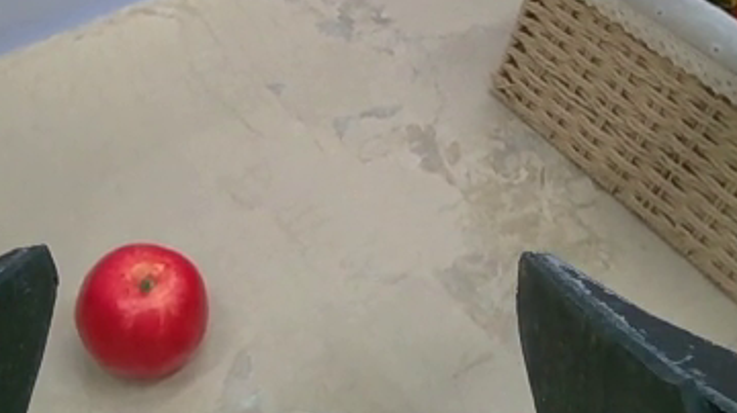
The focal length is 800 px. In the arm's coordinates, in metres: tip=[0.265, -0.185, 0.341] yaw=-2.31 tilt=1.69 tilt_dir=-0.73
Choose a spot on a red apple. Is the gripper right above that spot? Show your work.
Red apple: at (142, 301)
Where the gripper would land: below the picture
Error right in the picture ≈ -0.069 m
Error up in the picture ≈ 0.181 m
Picture right, in the arm's axes = (cos(yaw), sin(yaw)) = (cos(-2.31), sin(-2.31)) = (-0.674, -0.739)
Picture up, in the arm's axes = (-sin(yaw), cos(yaw)) = (0.739, -0.674)
Move = error right × picture right + error up × picture up = -0.069 × (-0.674, -0.739) + 0.181 × (0.739, -0.674) = (0.180, -0.071) m
Goal = tip + move = (0.265, -0.185) + (0.180, -0.071) = (0.445, -0.256) m
Distance to move = √(0.180² + (-0.071)²) = 0.193 m
Lined up (within 0.02 m)? 0.193 ≥ 0.02, so no
